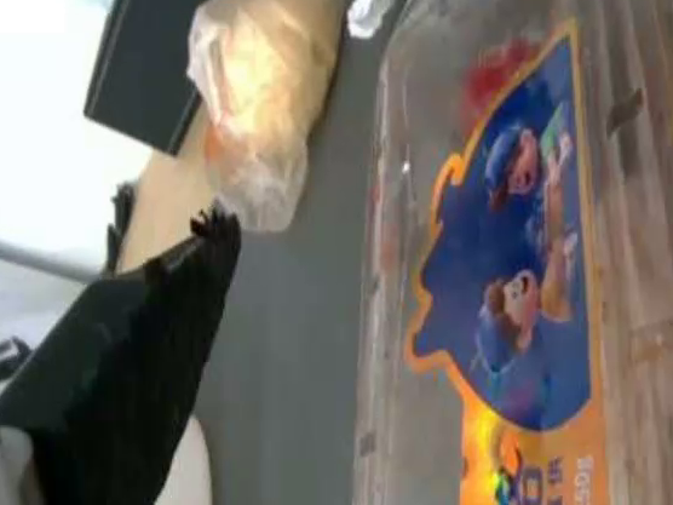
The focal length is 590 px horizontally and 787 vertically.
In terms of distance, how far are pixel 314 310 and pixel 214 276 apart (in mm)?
169

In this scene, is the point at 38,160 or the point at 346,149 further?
the point at 38,160

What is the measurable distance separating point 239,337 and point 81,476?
0.952ft

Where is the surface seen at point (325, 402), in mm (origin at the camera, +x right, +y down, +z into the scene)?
(-4, 47, 253)

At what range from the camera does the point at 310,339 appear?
10.94 inches

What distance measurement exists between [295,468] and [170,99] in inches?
17.47

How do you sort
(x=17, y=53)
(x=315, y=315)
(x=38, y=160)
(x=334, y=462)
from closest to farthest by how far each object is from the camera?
(x=334, y=462)
(x=315, y=315)
(x=17, y=53)
(x=38, y=160)

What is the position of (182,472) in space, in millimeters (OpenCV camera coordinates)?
(-82, 90, 343)

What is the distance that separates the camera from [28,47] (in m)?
0.764

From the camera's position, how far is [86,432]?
7.9 cm

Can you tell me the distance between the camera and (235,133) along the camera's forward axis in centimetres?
32.0

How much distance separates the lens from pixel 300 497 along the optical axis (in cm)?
25.6

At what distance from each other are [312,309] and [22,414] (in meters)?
0.206

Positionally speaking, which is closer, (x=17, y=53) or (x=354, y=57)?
(x=354, y=57)

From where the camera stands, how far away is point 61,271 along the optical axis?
1.068 metres

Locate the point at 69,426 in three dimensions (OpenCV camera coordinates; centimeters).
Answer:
(-3.1, 1.6, 7.7)

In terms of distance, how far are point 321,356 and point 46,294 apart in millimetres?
895

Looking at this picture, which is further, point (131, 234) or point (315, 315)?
point (131, 234)

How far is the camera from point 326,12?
0.320m

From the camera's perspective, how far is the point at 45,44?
0.760m

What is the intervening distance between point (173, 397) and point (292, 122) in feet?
0.712

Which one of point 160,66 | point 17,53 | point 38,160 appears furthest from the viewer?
point 38,160

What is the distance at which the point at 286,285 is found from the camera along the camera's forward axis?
1.040 feet
